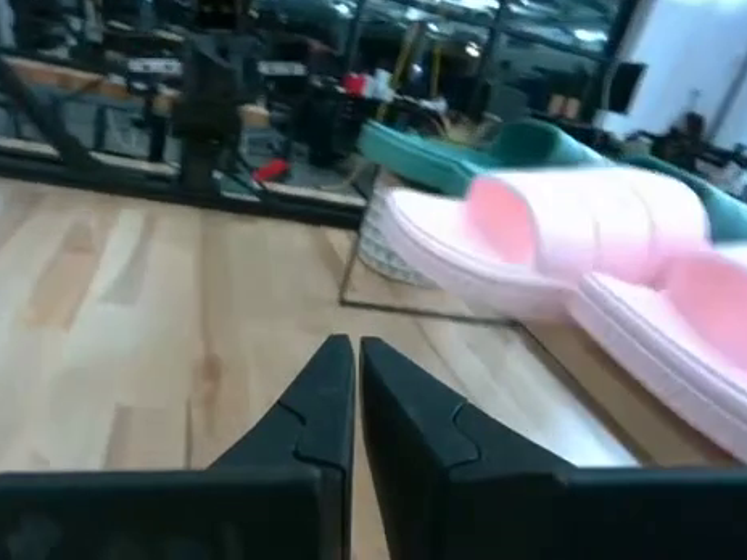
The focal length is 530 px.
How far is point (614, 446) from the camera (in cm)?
41.0
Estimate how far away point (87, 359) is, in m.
0.361
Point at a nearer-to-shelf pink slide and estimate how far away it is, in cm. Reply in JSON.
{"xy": [543, 227], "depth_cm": 19.9}
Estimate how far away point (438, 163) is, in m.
0.396
